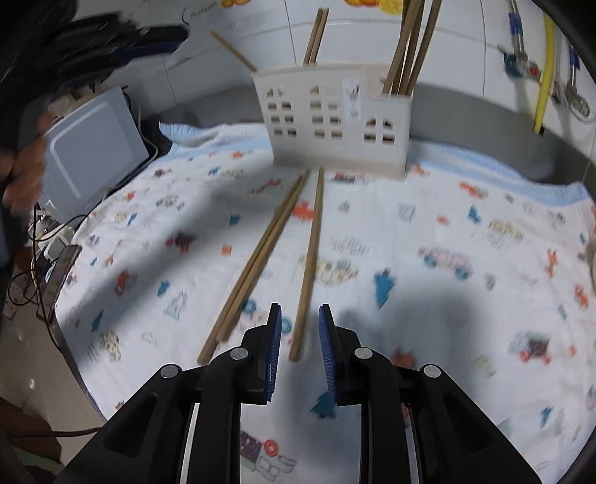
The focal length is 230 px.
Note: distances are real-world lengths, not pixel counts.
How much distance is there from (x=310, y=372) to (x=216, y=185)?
0.911 ft

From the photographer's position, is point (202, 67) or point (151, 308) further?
point (202, 67)

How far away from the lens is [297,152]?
0.29 m

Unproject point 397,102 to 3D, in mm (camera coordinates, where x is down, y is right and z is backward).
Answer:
(-160, 106, -187)

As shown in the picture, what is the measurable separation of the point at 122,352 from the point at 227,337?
4.66 inches

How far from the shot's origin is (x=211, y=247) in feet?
0.75

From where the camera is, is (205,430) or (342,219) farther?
(342,219)

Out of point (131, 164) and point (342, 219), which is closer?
point (342, 219)

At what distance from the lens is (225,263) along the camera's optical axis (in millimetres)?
210

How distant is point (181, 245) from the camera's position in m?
0.24

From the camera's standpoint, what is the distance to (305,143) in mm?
274

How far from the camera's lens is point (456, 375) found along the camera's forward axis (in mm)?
112

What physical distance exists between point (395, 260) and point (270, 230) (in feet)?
0.40

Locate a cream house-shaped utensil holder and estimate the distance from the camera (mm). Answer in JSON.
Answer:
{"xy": [335, 119], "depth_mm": 230}

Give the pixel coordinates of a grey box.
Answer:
[89,153]

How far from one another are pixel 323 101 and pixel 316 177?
0.326ft

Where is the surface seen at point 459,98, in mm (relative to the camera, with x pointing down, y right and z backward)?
(-244, 256, -229)

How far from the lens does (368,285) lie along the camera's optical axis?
17.0 centimetres

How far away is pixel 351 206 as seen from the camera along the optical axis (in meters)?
0.23
